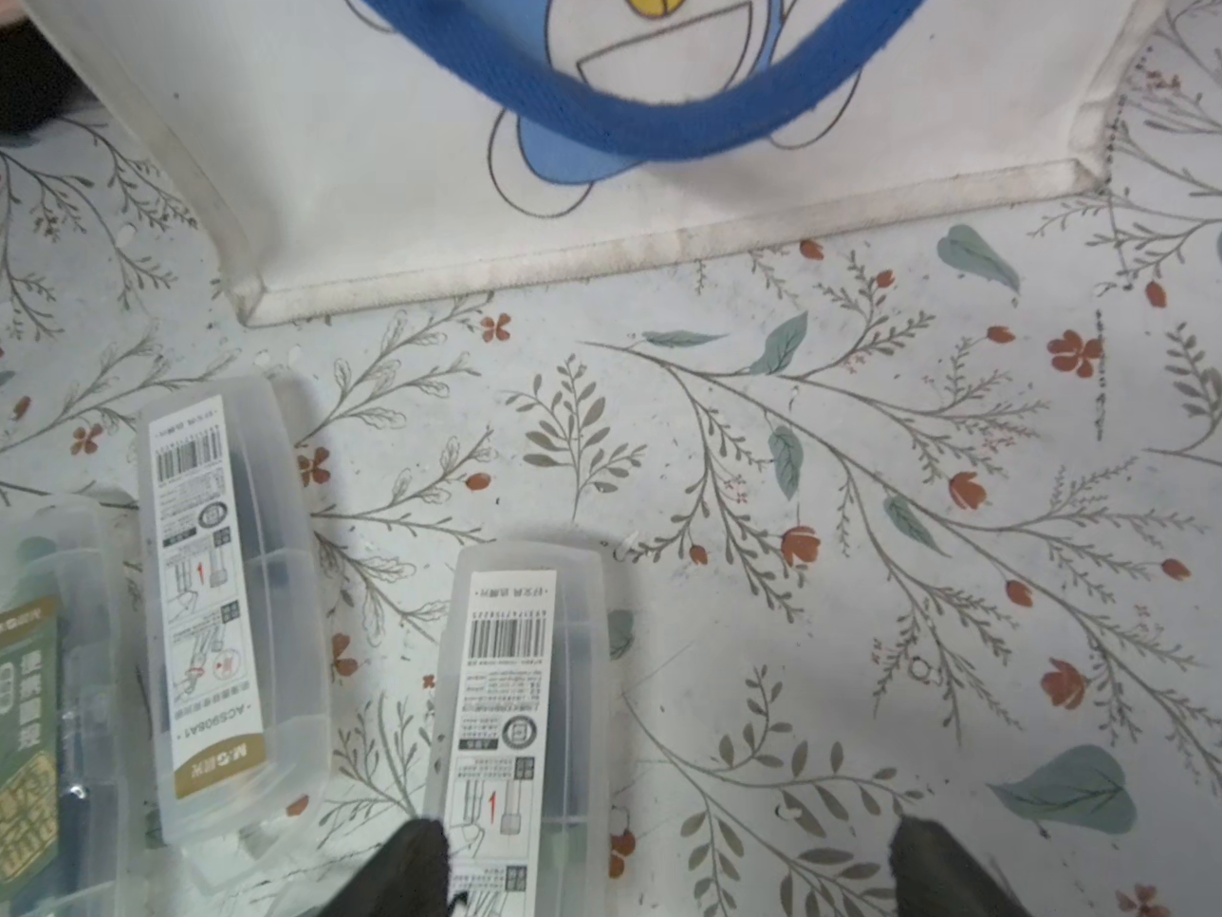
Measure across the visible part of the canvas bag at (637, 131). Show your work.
True size ~ 30.7 cm
Opposite edges: (134, 131), (1107, 131)
Apparent size = 1107 - 134 = 973 px
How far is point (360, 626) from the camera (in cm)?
19.5
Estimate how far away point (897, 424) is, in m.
0.20
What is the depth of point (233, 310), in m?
0.23
